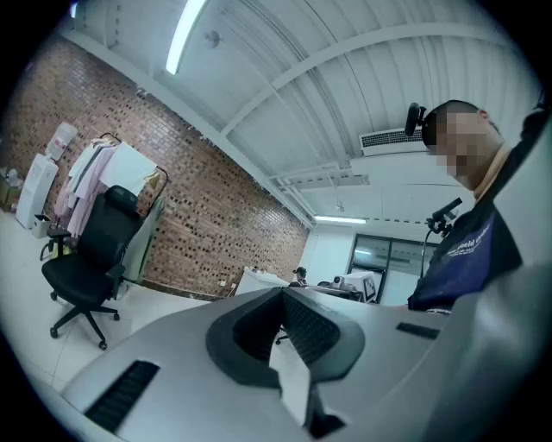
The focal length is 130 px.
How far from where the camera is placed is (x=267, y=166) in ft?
8.811

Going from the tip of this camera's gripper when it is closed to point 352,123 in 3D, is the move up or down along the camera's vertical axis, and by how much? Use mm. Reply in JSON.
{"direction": "up", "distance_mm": 1264}

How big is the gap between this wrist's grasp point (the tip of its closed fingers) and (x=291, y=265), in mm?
3774

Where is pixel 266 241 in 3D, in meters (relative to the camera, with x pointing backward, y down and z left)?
(-2.929, 0.447, 0.287)

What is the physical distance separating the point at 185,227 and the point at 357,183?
9.405 feet

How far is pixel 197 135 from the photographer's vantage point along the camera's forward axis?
165.0cm

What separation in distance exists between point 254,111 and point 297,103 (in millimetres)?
662

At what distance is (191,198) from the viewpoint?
1.745 meters

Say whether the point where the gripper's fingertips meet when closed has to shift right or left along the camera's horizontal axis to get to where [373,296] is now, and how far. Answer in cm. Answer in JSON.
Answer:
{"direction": "right", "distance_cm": 22.4}

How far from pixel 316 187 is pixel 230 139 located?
1909 millimetres

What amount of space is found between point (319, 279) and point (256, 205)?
268.1 centimetres

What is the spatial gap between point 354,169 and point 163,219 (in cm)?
269.6

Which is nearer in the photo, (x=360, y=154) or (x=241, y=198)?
(x=360, y=154)

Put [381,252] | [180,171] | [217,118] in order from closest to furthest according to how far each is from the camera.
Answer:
[180,171] → [217,118] → [381,252]

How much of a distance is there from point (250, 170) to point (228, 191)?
2.101 feet

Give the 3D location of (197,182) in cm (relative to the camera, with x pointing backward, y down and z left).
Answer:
(-179.1, -60.8, 125.4)

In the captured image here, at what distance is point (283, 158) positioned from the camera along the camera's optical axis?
2316mm

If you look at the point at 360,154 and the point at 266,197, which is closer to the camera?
the point at 360,154

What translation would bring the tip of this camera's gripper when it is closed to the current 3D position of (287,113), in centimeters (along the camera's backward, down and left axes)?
(-134.9, -151.5, -11.2)

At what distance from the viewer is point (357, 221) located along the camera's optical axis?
2565mm

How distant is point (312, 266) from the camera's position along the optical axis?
12.117 feet

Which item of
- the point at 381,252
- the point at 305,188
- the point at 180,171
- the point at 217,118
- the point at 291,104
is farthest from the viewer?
the point at 381,252

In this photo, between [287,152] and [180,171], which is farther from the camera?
[287,152]

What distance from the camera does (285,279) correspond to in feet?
11.571

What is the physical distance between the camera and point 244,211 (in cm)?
246.8

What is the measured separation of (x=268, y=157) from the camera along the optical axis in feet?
7.969

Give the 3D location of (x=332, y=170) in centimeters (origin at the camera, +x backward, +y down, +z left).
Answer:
(-175.2, -74.9, -78.5)
